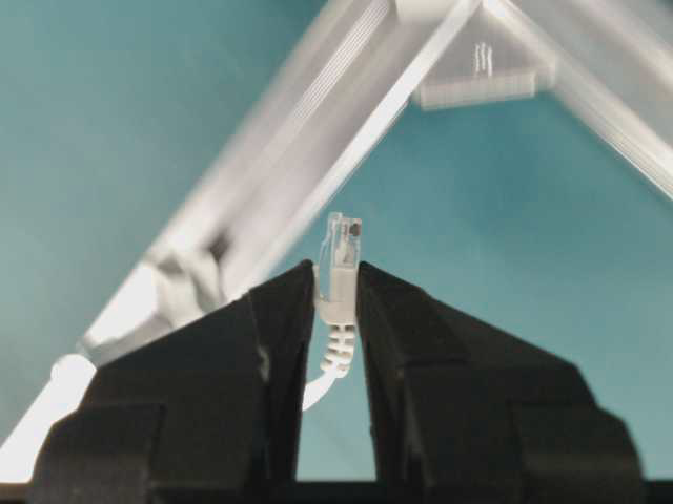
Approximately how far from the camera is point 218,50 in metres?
0.227

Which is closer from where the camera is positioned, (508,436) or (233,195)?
(508,436)

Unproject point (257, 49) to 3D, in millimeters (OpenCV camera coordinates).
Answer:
(-25, -70, 225)

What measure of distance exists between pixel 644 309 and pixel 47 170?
20.8 centimetres

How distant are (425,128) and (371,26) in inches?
1.65

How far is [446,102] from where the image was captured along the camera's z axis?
21.9 cm

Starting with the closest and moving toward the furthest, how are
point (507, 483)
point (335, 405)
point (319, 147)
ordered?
point (507, 483) → point (319, 147) → point (335, 405)

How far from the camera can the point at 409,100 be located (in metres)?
0.224

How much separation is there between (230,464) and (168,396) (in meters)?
0.013

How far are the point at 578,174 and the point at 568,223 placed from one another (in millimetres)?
16

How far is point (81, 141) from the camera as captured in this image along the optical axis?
0.769ft

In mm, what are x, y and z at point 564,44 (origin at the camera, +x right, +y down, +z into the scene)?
(72, -67, 211)

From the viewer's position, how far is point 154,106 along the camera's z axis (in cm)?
23.1

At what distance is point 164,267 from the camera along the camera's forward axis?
0.207 meters

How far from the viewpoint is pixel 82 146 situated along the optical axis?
0.235 meters

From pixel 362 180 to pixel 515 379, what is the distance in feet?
0.505

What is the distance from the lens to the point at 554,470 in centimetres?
6.9

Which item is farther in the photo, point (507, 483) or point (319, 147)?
point (319, 147)

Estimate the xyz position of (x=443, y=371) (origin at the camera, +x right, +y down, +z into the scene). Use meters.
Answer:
(0.014, 0.013, 0.083)

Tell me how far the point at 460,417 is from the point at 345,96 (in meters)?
0.141

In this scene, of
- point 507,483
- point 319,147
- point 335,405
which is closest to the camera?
point 507,483

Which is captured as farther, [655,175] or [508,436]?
[655,175]

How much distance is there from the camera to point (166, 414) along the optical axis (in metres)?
0.074
